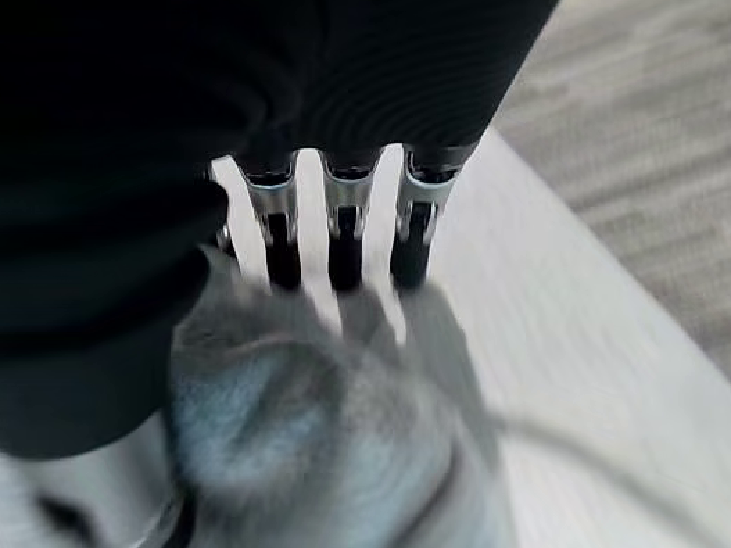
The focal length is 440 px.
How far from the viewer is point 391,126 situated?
6.7cm

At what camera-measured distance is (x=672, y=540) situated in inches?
3.90

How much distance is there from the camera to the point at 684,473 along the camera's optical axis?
0.350 feet

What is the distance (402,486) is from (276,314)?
46 mm

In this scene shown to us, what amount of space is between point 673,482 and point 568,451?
0.030m

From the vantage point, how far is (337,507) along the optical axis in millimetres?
72

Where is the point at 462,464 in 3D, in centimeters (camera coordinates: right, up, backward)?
(1.8, -3.6, -8.4)

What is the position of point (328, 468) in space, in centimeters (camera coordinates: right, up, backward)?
(-0.6, -3.4, -7.4)

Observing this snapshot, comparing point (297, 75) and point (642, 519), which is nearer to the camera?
point (297, 75)

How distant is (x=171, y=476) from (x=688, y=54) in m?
1.193

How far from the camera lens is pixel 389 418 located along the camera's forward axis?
8.0 cm

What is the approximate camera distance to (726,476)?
0.104 metres

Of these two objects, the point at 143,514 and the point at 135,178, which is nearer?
the point at 135,178

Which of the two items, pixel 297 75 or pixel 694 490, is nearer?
pixel 297 75

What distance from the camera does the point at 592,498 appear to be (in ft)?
0.326

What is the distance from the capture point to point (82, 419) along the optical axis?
0.174ft

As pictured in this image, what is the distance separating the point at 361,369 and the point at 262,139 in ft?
0.150

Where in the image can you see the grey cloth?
[322, 455]
